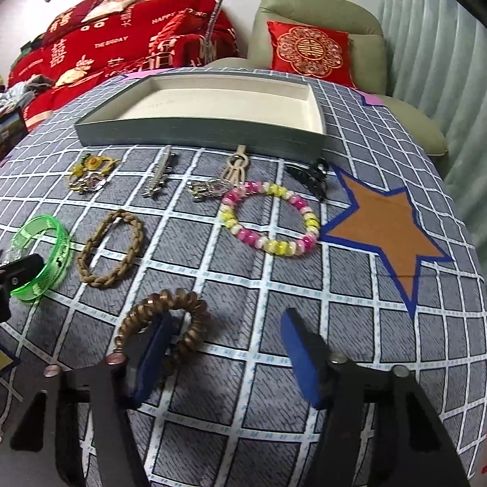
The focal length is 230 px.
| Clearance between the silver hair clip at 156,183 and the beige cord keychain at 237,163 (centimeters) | 4.7 |
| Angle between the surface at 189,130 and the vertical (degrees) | 2 |
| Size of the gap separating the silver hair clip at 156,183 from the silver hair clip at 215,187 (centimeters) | 2.0 |
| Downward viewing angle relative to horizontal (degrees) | 55 |
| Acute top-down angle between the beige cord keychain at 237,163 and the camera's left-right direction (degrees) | 81 |
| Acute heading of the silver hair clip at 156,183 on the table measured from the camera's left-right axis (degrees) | 86 |
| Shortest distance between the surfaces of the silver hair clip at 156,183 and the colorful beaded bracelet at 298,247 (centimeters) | 5.4 |
